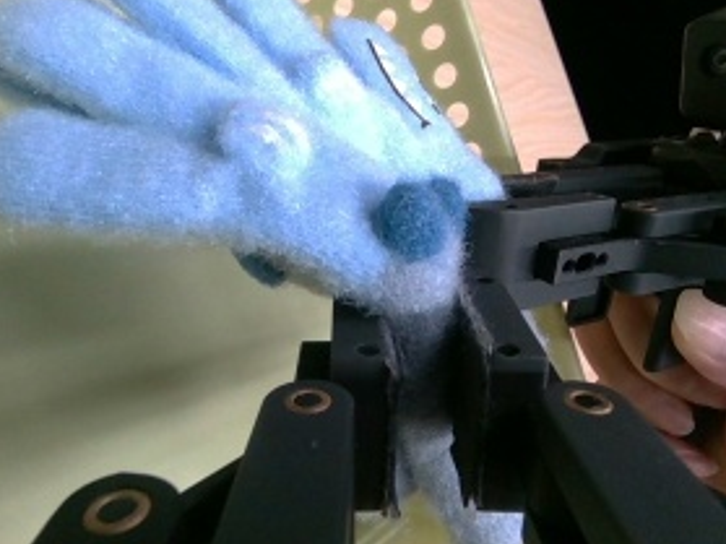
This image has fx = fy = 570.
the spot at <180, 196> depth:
0.088 metres.
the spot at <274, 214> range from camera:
0.094 metres.
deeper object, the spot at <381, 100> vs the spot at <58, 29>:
The spot at <381, 100>.
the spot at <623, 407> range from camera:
0.069 metres.
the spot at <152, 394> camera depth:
0.167 metres.
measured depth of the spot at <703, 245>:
0.125 metres.
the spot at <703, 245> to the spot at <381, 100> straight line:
0.078 metres.
